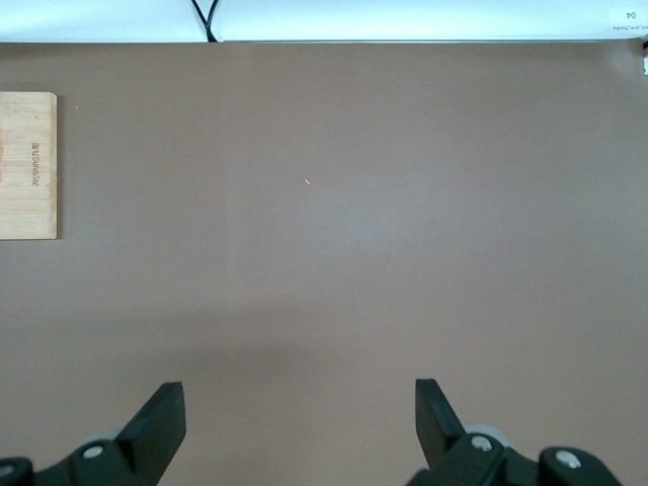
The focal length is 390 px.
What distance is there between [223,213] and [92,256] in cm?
22.8

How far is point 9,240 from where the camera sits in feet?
2.095

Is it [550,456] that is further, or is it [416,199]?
[416,199]

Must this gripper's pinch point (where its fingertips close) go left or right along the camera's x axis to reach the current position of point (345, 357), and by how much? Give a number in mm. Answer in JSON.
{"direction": "right", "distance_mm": 43}

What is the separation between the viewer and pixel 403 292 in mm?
661

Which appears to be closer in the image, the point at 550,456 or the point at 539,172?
the point at 550,456

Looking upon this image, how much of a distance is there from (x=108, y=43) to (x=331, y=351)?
25.24 inches

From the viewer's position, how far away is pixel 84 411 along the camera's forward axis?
0.639 m

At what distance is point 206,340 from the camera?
2.128 ft

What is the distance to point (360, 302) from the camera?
2.161ft

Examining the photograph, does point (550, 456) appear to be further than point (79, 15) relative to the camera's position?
No

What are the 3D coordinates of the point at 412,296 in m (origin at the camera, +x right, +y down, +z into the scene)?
(0.145, 0.087, 0.662)

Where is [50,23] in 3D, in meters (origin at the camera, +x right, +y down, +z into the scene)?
(-0.452, -0.361, 0.636)

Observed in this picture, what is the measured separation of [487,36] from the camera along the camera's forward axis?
671 mm

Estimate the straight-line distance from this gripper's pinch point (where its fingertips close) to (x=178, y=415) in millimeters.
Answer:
48

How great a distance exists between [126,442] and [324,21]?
0.691 metres

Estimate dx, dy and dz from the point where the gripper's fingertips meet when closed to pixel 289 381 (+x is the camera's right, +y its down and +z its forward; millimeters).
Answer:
(-52, 168, 488)

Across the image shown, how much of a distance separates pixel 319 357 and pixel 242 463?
0.216 m

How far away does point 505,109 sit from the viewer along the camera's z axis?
2.211 ft

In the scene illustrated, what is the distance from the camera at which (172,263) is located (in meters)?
0.650

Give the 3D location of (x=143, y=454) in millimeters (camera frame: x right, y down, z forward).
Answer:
(-55, 63, 117)

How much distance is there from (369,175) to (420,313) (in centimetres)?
24.9

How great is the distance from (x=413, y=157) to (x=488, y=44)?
0.792ft

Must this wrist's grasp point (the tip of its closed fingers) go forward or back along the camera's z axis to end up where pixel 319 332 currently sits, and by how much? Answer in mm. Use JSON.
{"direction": "forward", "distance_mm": 491}

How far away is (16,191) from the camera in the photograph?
0.628 metres
